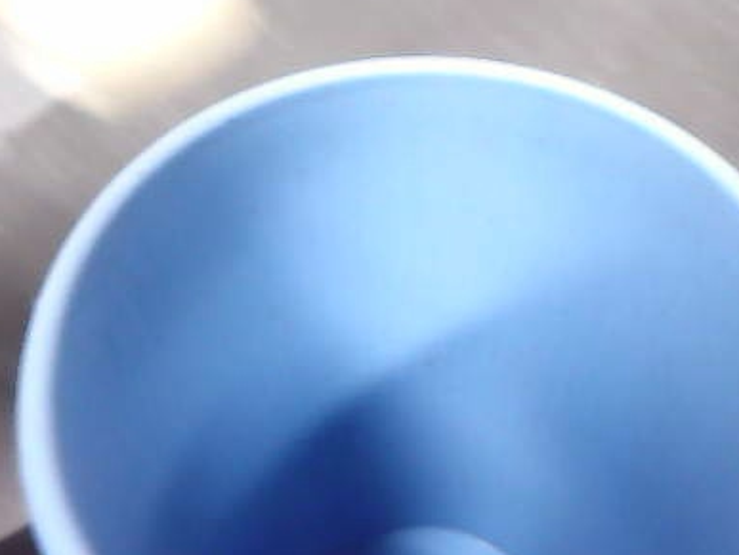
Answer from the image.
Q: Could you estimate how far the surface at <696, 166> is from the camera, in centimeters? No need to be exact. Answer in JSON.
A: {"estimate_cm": 9}
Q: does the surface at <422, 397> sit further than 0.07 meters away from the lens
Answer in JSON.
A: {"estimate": true}
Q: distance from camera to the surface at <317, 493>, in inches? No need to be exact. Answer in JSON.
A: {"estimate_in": 5}
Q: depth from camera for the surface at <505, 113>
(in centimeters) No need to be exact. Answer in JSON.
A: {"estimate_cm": 10}
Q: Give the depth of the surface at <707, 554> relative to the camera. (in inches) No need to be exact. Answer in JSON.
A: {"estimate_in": 3}
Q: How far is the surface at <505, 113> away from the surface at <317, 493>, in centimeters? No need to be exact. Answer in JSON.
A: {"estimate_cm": 7}
